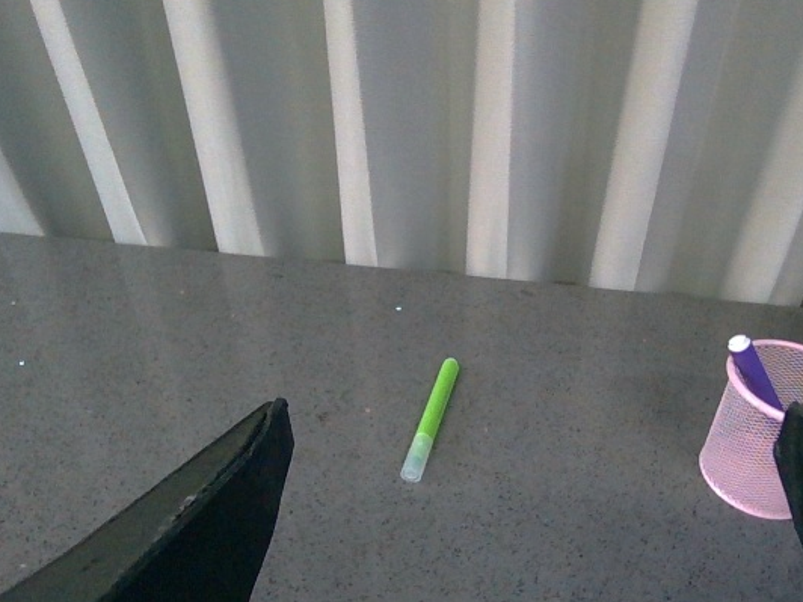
Operator: How far left or right of the fingertips is the green marker? In mm, please. Roughly is fine. Answer in a sentence.
Robot: The side-to-side move that centers the gripper on the green marker is 51 millimeters to the left.
Operator: What is the depth gap between the gripper fingertips and the green marker, along the approach direction only? In mm, please. Roughly is fine. Answer in a sentence.
Robot: Counting only the direction the gripper points, the green marker is ahead of the jaw tips by 245 millimeters.
